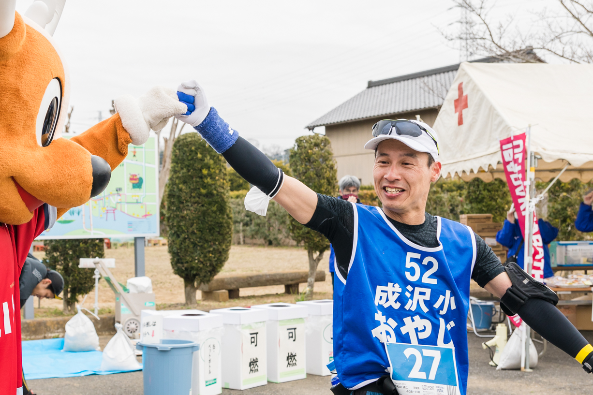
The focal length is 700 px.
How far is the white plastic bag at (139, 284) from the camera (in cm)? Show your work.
Opposite edges: (126, 285), (152, 285)
Physical size ≈ 31.0 cm
Size in the image = 152 - 126 = 26 px
Depth = focal length × physical size / size in the image = 700 × 31.0 / 26 = 834.6 cm
